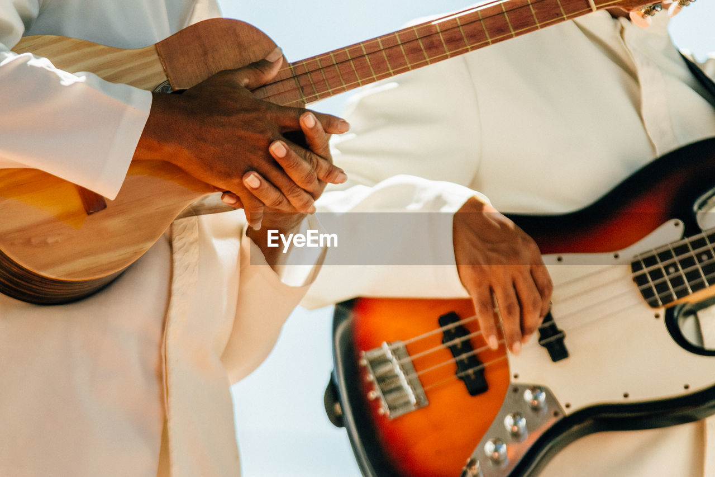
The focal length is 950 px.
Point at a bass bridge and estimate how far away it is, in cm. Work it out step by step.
Position in the image: (393, 379)
Opposite edges: (379, 347), (408, 412)
Apparent span = sqrt((408 - 379)**2 + (412 - 347)**2) = 71 px
True span ~ 7.6 cm
Depth = focal length * true span / apparent span = 950 * 7.6 / 71 = 101.7 cm
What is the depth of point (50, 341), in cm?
81.1
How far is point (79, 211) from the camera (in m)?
0.824
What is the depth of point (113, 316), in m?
0.837
